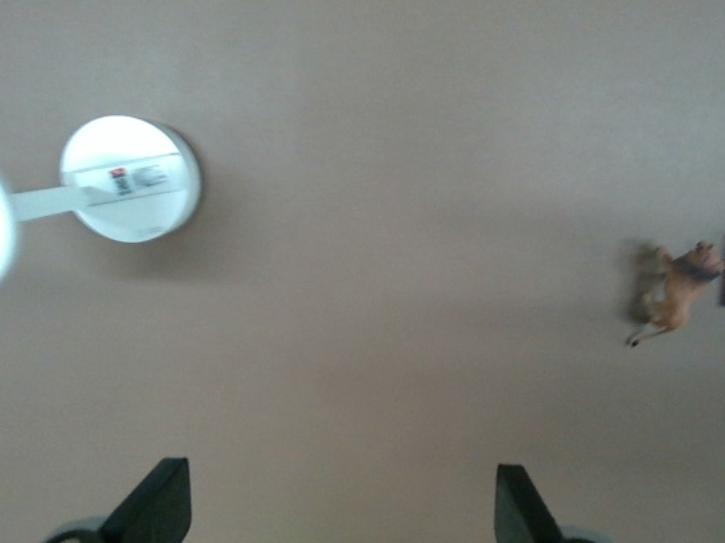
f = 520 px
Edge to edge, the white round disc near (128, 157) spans 0.127m.
